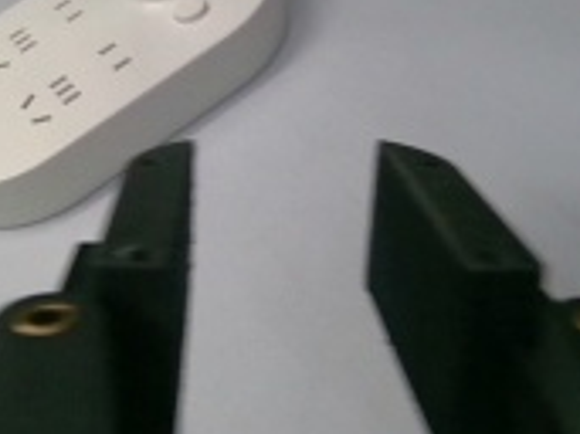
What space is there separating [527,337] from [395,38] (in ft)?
0.807

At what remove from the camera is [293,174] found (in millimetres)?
278

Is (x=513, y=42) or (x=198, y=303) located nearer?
(x=198, y=303)

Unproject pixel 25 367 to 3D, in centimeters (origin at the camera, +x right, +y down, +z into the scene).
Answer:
(-2.3, 1.3, 6.2)

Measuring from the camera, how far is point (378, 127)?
0.283 meters

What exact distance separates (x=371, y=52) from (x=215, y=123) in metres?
0.071

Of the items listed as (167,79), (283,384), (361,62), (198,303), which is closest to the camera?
(283,384)

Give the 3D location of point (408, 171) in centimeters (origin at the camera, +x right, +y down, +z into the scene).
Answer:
(1.4, -0.6, 9.4)

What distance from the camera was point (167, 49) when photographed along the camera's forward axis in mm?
286

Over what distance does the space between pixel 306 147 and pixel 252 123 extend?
1.06 inches

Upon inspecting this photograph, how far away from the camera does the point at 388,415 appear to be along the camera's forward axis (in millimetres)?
224

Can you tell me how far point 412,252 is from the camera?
90mm

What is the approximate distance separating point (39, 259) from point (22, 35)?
0.338 feet

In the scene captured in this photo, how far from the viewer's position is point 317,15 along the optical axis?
32.6 centimetres

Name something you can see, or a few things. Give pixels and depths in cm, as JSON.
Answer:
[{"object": "round button", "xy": [184, 8], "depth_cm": 29.4}]

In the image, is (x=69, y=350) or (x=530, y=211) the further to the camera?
(x=530, y=211)

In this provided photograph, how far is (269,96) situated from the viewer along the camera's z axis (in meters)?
0.303

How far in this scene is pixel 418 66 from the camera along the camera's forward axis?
296mm
